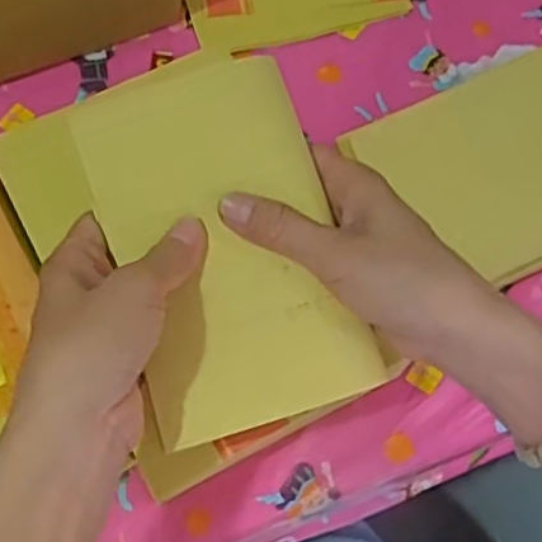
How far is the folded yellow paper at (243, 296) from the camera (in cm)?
35.3
